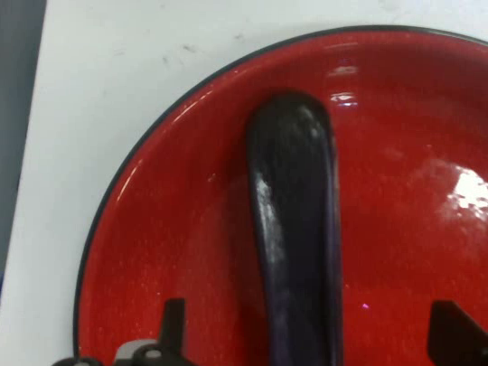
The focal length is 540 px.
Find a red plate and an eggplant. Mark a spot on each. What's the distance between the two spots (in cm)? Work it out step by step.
Red plate: pixel (159, 263), depth ≈ 24.9 cm
Eggplant: pixel (295, 226), depth ≈ 21.5 cm
Offset across the image ≈ 5.9 cm
Depth offset = 24.9 − 21.5 = 3.4 cm
Straight-line distance = √(offset across the image² + depth offset²) = √(5.9² + 3.4²) = 6.8 cm
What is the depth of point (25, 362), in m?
0.257
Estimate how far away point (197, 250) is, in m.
0.249
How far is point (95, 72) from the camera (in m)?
0.271
